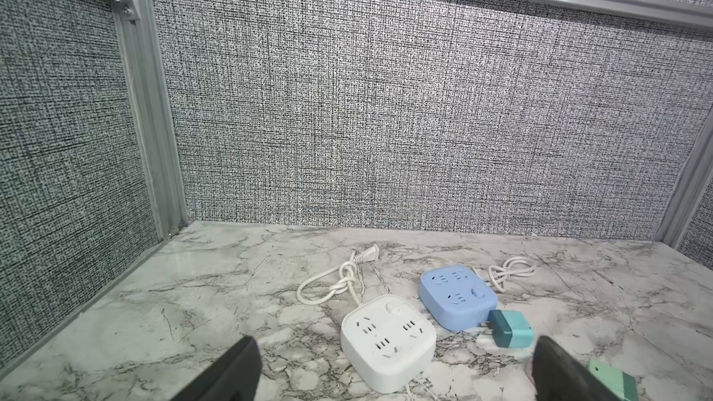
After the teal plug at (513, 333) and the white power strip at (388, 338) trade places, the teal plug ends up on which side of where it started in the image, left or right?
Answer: left
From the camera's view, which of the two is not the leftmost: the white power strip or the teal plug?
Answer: the teal plug
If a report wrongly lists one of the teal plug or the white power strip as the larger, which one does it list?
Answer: the teal plug
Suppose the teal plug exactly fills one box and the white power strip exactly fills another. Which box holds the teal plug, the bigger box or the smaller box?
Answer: the smaller box
